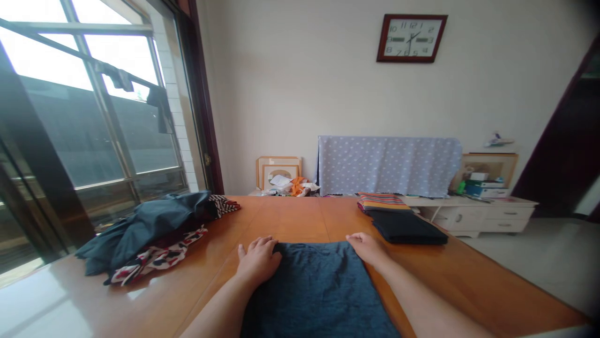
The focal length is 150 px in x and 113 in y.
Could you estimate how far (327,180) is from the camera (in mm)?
1429

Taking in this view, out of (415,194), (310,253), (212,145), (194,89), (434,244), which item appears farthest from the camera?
(415,194)

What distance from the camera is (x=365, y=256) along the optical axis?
36.9 centimetres

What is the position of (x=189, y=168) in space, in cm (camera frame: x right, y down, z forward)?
(-107.4, -6.6, 143.1)

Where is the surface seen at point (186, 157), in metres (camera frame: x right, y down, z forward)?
(-1.084, -0.195, 1.411)

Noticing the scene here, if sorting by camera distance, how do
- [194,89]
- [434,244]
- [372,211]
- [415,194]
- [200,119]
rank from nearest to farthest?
1. [434,244]
2. [372,211]
3. [194,89]
4. [200,119]
5. [415,194]

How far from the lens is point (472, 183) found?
1.695 metres

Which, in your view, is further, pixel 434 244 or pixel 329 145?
pixel 329 145

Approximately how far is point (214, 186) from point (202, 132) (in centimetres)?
67.2

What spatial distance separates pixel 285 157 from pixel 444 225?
201.0cm

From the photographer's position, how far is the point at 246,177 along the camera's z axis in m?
1.641

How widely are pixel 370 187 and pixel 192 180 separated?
68.98 inches

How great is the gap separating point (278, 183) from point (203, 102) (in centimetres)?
109.7

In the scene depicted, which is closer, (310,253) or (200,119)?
(310,253)

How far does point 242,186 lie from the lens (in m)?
1.655

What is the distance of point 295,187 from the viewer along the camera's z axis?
4.603 ft

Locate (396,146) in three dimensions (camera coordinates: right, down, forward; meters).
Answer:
(0.874, -0.325, 1.382)

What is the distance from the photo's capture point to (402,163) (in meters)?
1.457

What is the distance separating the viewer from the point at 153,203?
0.526 meters

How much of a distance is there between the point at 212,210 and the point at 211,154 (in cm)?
95.0

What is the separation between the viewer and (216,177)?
4.844ft

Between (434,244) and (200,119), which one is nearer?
(434,244)

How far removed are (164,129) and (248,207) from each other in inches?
96.99
